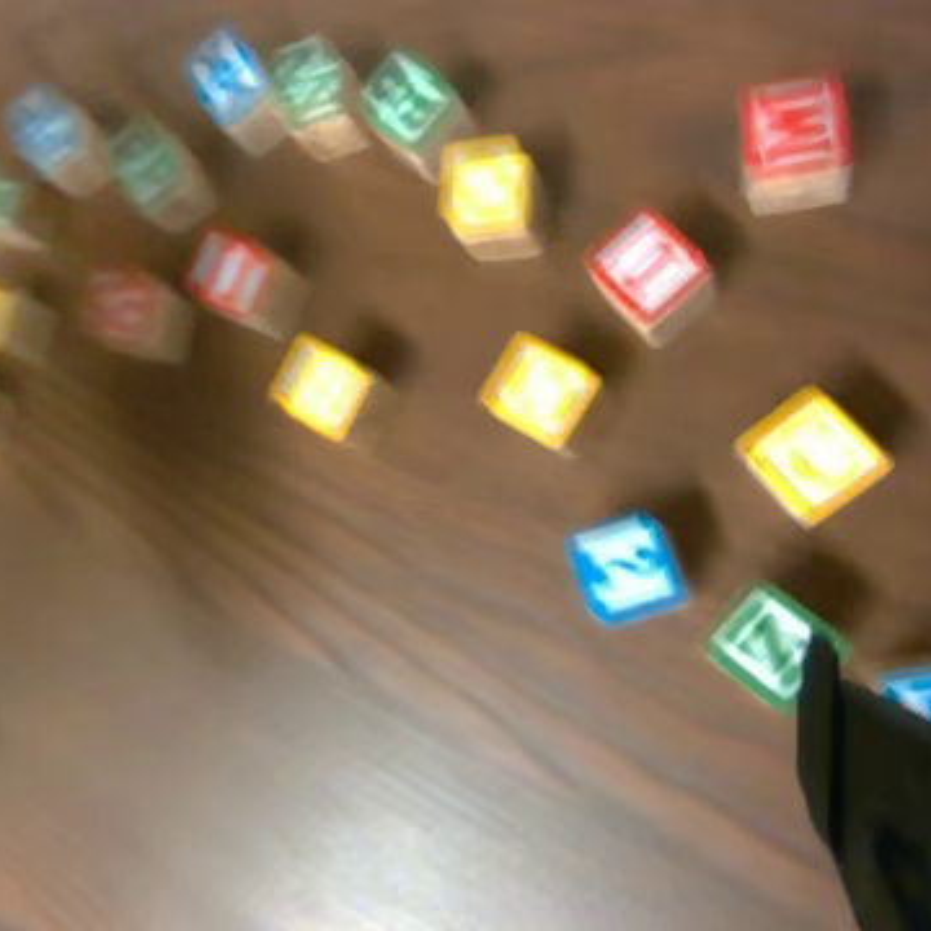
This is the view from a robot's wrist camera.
In which direction, rightward or leftward from the camera, would a sideways sweep of the green-lettered block at [761, 637] bring it into contact with the yellow block at [539, 391]? Format: JSON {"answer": "leftward"}
Sorting the image centre and the green-lettered block at [761, 637] by x descending, which comes first, the centre or the object? Format: JSON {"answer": "the object"}
